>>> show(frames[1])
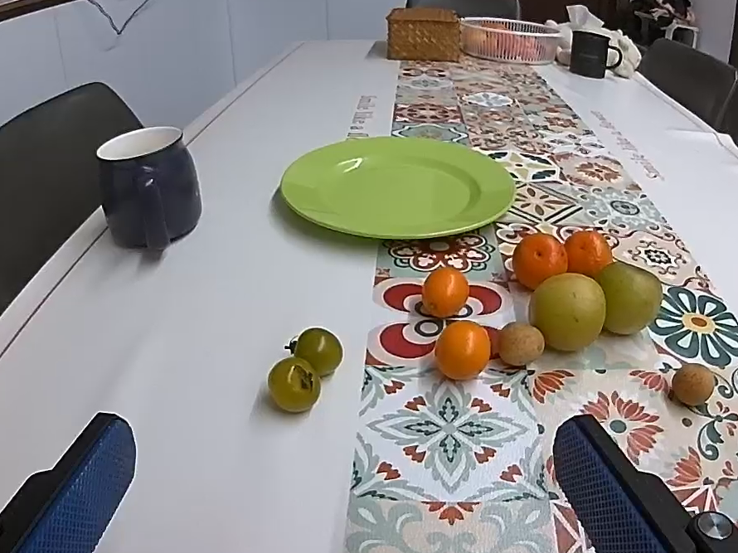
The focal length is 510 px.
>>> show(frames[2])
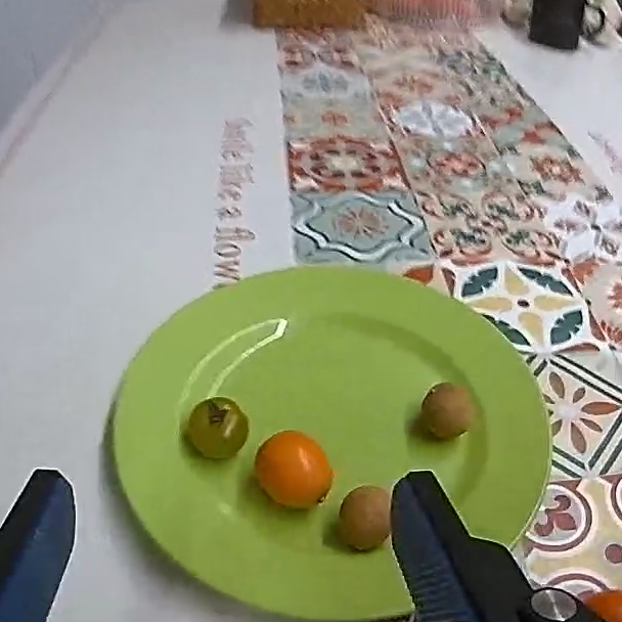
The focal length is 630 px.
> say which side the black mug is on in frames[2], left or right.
right
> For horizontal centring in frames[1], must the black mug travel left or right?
right
